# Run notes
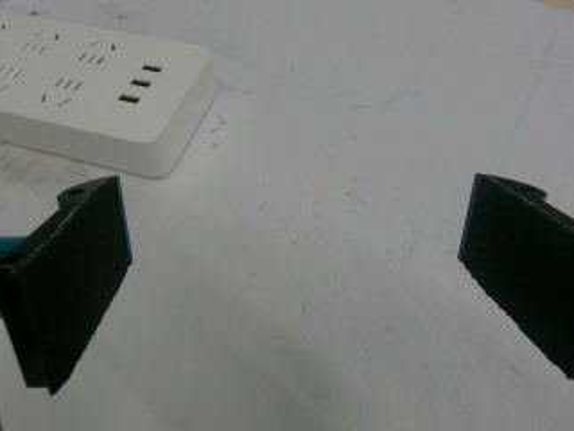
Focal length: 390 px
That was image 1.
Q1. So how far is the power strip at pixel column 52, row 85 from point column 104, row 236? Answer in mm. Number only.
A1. 178

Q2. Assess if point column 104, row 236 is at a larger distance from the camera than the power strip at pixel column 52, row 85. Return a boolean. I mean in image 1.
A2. False

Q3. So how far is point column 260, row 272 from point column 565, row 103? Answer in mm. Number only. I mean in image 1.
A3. 230

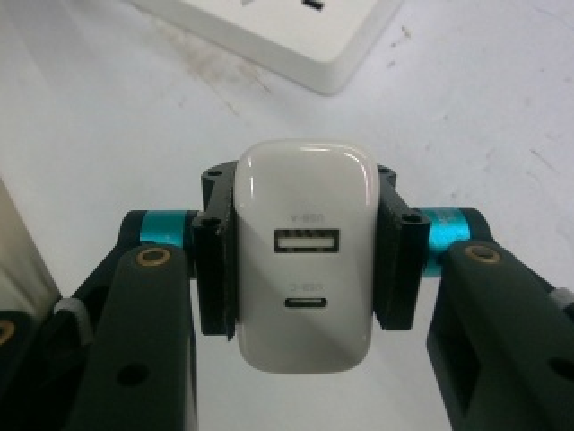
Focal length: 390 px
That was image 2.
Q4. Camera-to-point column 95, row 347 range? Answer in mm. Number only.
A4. 53

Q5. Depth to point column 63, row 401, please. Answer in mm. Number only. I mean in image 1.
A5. 153

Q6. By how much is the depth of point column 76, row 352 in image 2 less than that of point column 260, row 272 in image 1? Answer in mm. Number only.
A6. 128

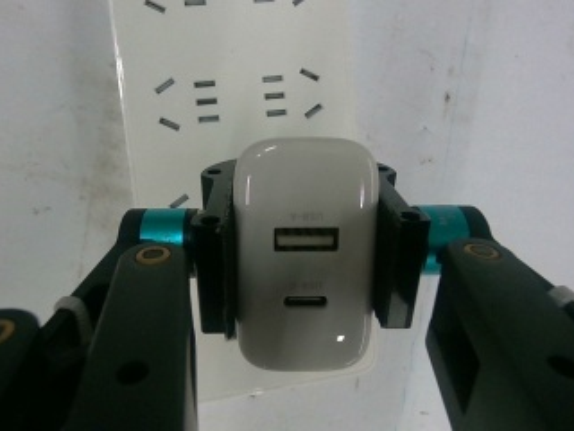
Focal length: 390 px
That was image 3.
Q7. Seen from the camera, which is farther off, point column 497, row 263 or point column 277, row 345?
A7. point column 277, row 345

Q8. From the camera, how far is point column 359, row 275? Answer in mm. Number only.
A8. 96

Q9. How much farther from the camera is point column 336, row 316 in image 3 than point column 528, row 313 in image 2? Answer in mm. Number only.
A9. 35

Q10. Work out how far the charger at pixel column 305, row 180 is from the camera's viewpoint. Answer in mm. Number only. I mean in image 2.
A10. 94

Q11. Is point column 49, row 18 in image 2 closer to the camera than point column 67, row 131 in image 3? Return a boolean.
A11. False

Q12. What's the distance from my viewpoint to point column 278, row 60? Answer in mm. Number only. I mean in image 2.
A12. 213

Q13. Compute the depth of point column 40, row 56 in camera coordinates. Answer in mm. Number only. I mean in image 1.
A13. 230

